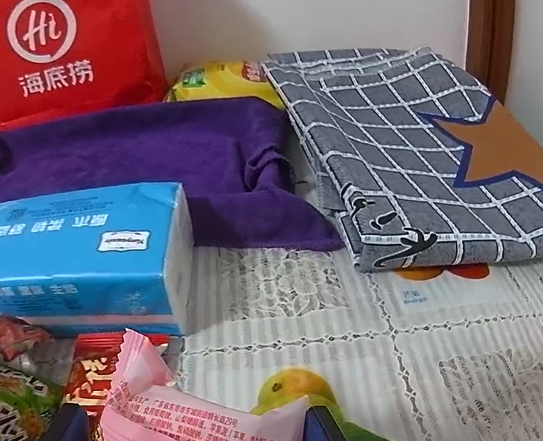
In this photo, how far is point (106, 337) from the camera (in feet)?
0.673

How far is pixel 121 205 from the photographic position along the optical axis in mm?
225

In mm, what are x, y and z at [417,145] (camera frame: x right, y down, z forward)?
(142, -77, 373)

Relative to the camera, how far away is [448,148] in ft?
1.229

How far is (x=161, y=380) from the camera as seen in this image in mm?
100

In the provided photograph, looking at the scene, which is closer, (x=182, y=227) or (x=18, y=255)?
(x=18, y=255)

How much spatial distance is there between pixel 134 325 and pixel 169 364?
3.0cm

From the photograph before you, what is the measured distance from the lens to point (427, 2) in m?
0.513

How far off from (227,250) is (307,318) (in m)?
0.081

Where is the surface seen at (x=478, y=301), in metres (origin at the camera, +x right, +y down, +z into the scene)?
(0.143, 0.046, 0.247)

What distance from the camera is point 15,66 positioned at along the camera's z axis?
38.4cm

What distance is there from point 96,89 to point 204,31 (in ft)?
0.586

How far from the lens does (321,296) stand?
249mm

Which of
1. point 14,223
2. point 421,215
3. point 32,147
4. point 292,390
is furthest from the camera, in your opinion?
point 32,147

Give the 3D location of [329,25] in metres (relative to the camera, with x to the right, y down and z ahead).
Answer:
(0.091, -0.278, 0.527)

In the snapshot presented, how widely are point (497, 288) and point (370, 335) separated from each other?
113 millimetres

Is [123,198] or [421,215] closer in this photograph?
[123,198]

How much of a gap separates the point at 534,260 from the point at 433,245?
0.119m

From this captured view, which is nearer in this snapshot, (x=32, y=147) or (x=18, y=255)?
(x=18, y=255)

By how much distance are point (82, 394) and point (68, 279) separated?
59 millimetres

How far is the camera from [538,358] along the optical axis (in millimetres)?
209

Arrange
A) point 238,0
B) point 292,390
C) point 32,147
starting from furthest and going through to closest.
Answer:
1. point 238,0
2. point 32,147
3. point 292,390

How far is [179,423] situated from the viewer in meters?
0.091
